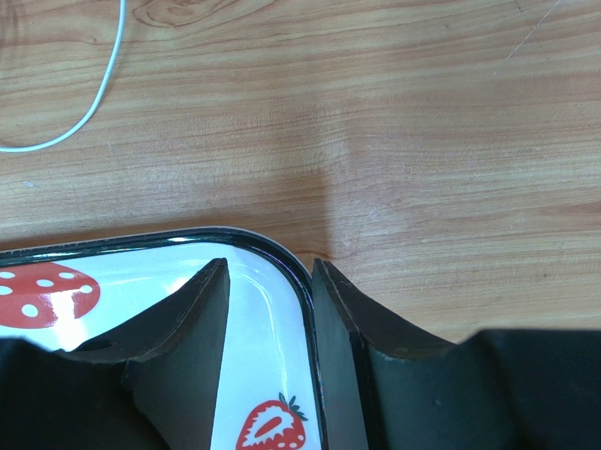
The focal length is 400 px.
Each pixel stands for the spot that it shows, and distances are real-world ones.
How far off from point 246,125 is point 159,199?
0.164 feet

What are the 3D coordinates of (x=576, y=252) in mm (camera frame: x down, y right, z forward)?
(12, 120, 184)

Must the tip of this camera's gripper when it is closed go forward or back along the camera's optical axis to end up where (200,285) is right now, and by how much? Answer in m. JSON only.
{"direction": "back", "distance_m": 0.039}

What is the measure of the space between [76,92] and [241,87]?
0.228ft

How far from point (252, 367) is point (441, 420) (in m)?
0.158

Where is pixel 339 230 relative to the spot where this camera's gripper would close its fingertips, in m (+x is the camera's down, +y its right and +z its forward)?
(-0.014, 0.029, 0.030)

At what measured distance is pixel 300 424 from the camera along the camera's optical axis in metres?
0.193

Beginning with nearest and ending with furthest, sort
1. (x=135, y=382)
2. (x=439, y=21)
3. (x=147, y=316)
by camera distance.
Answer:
1. (x=135, y=382)
2. (x=147, y=316)
3. (x=439, y=21)

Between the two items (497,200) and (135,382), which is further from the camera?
(497,200)

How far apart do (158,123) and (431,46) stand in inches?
4.51

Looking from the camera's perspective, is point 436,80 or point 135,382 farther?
point 436,80

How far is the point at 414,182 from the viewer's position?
0.175 metres

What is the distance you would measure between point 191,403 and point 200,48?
5.33 inches

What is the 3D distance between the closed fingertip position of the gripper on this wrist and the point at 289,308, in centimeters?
3.1

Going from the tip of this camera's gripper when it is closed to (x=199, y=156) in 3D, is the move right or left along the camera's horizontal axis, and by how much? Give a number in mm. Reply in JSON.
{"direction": "left", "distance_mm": 31}

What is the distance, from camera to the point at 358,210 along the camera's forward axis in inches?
6.96

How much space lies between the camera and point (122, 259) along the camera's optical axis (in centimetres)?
16.5

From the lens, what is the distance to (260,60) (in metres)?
0.162

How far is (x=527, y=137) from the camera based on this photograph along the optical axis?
0.565ft

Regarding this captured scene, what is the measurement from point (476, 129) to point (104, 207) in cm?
16.2

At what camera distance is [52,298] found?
0.178 m

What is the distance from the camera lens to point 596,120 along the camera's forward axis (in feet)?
0.563

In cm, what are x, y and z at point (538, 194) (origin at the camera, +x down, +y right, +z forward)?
(-1.3, 10.1, 17.8)

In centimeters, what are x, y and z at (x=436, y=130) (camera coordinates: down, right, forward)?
(-3.9, 5.5, 17.0)

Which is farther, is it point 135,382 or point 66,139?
point 66,139

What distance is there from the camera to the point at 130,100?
163mm

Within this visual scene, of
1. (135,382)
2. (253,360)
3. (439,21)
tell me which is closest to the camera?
(135,382)
